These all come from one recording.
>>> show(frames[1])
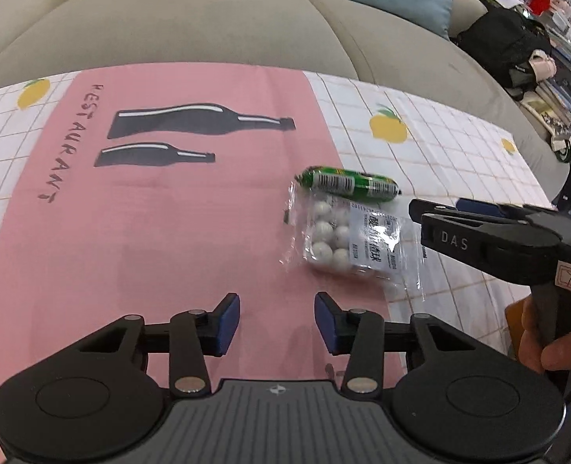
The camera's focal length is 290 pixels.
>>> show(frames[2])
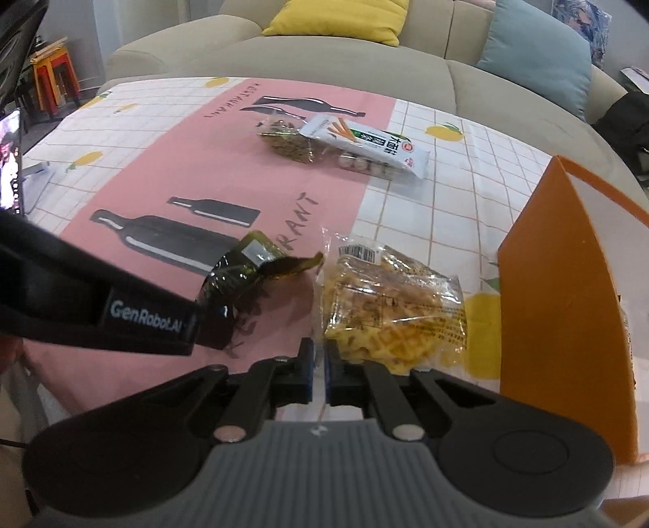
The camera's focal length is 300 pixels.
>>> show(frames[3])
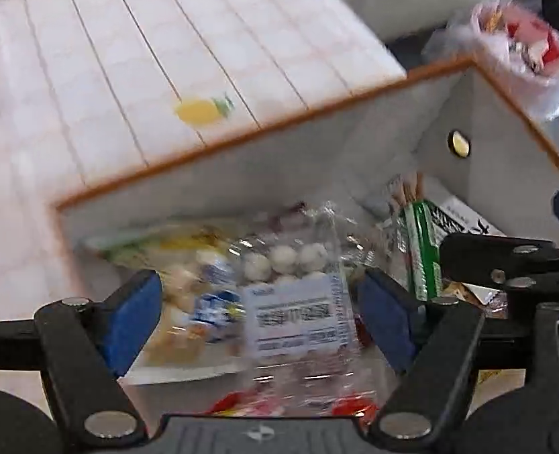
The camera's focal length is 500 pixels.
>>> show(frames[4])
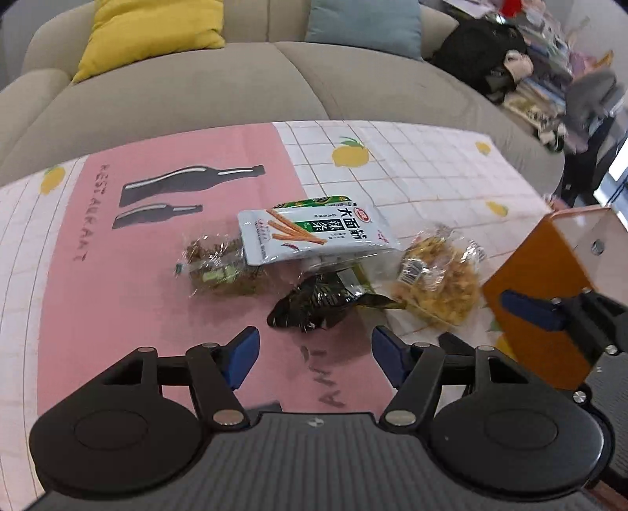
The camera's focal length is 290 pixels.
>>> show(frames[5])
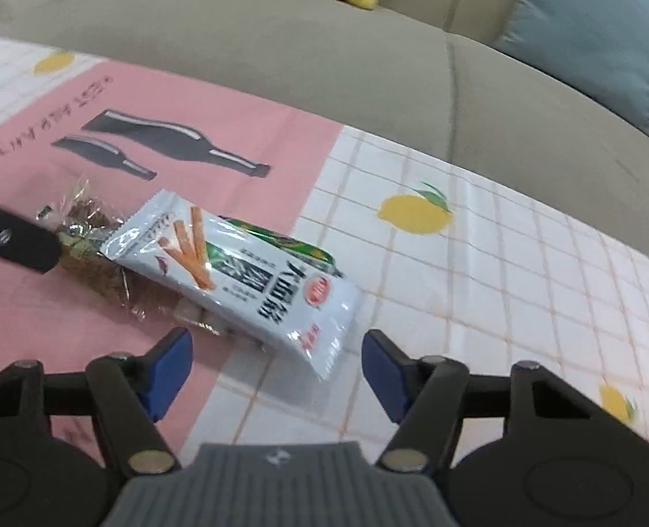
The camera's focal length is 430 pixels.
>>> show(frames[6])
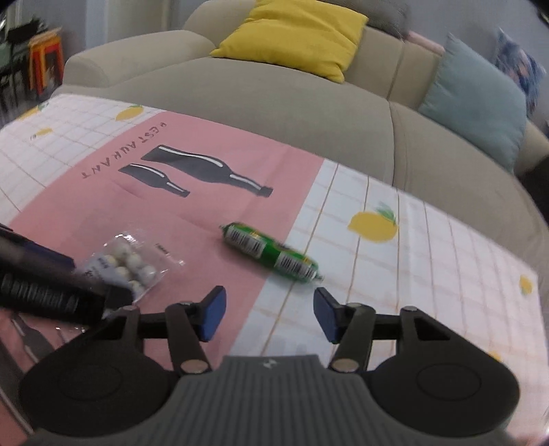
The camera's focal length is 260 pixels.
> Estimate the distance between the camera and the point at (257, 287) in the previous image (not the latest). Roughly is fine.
Approximately 22 cm.
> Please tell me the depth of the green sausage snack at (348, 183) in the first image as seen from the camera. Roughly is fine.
Approximately 22 cm.
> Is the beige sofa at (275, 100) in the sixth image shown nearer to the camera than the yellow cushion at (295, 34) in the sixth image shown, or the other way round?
The beige sofa.
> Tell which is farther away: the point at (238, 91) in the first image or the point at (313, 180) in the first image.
The point at (238, 91) in the first image.
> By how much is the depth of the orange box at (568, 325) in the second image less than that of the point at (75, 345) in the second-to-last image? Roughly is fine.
8 cm.
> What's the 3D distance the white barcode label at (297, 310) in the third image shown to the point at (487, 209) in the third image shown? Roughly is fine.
Approximately 20 cm.
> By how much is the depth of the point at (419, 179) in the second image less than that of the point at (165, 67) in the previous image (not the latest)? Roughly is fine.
13 cm.
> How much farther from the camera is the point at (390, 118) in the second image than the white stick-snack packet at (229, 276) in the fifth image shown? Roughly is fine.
19 cm.
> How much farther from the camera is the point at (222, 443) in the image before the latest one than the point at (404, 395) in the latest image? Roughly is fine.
15 cm.
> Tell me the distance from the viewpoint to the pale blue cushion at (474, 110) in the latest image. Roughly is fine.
Approximately 61 cm.
